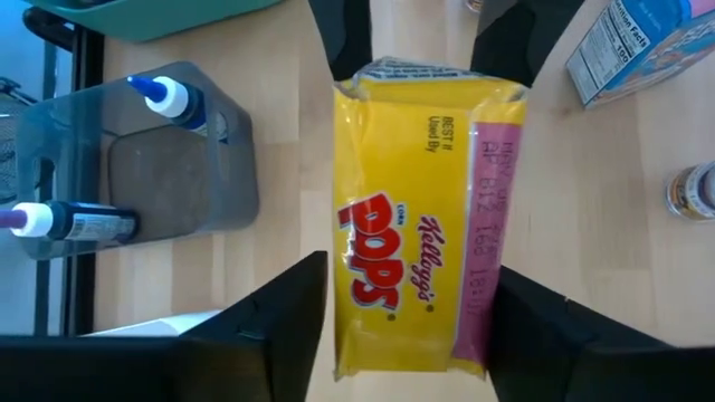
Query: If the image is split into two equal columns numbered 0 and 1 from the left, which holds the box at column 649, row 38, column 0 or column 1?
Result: column 1
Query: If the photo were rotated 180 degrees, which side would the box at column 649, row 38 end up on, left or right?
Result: left
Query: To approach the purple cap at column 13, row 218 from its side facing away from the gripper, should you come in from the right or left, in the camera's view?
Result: left
